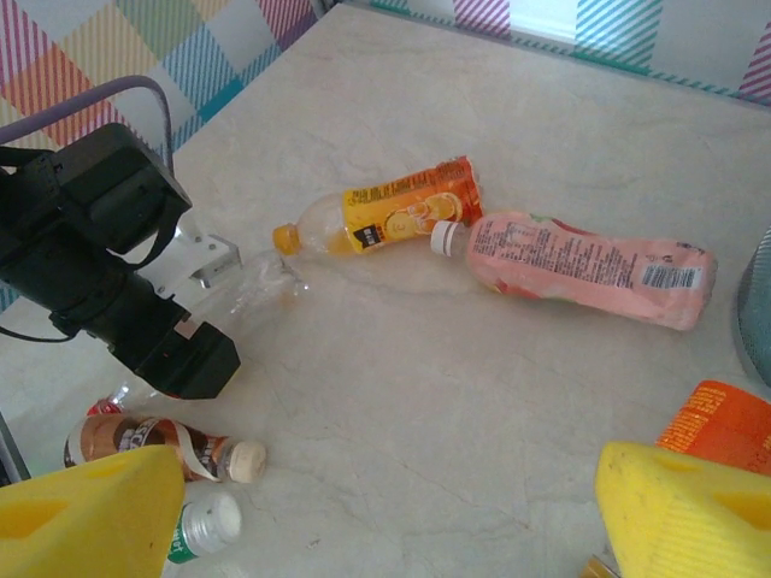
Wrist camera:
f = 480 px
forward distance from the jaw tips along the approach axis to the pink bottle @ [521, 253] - 26.8 cm
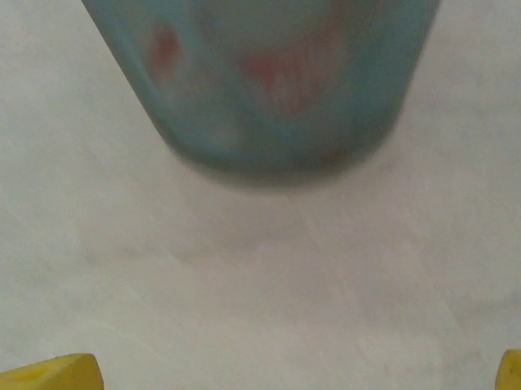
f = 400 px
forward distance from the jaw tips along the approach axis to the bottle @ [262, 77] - 15.5 cm
